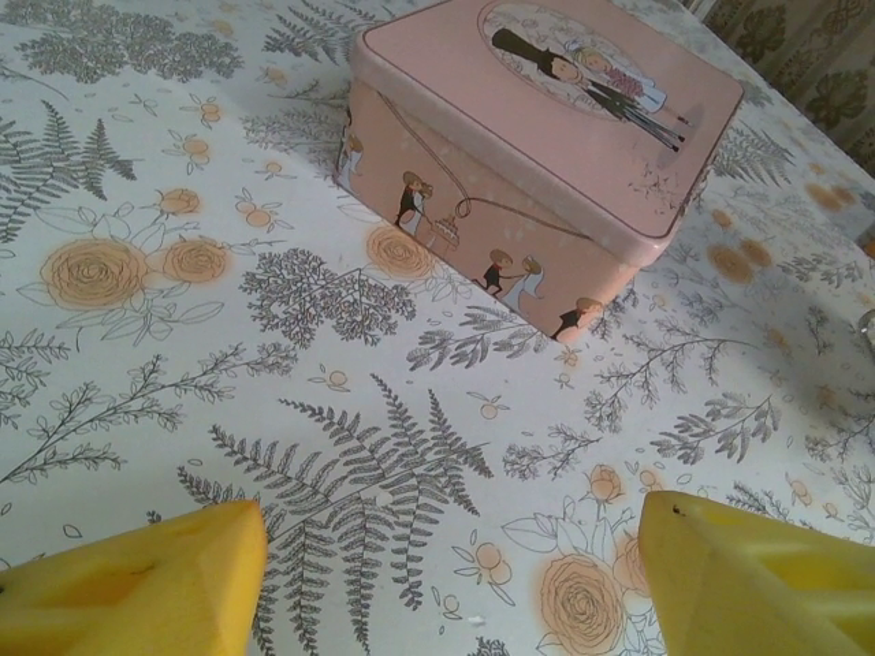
1. Up or down relative to the camera picture to get the arm pointing at the pink tin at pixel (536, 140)? Answer in a sentence.
Per the wrist feed, pointing the jaws at the pink tin needs a move up.
2. How far do I shift left or right to line up with the pink tin? Answer in a sentence.
The sideways correction needed to align the end effector with the pink tin is 42 millimeters to the right.
3. Determine if the end effector, advanced 100 millimeters along its pointing direction, would still be short of the pink tin. True or false?
true
